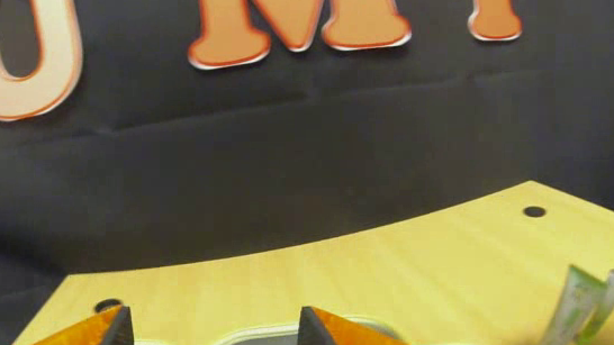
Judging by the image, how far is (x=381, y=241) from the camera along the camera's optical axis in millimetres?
680

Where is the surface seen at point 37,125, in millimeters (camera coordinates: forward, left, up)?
(477, 454, 90)

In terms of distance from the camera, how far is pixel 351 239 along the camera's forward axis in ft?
2.300

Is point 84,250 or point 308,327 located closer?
point 308,327

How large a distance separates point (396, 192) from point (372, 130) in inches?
6.38

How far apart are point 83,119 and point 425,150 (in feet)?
2.100

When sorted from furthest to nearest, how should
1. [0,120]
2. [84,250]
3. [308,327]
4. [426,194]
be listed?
[426,194] → [84,250] → [0,120] → [308,327]

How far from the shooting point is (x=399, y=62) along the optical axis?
60.5 cm

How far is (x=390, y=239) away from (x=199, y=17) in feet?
1.872

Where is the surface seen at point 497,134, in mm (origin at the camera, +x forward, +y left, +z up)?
(723, -439, 87)

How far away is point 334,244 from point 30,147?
24.10 inches

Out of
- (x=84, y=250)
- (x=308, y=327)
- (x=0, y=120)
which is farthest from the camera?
(x=84, y=250)

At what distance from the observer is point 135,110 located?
521 mm

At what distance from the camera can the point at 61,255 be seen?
58.0cm

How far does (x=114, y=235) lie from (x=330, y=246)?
0.419 meters

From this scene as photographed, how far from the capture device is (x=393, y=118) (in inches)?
25.51

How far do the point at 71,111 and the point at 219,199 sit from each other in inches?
12.47

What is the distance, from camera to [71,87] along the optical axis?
47.3 centimetres

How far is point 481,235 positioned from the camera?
63.1 centimetres

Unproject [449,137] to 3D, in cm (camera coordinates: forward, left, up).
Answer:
(69.6, -29.8, 7.5)

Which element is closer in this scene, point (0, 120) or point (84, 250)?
point (0, 120)

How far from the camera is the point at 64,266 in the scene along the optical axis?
0.592 m

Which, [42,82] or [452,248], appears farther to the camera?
[452,248]
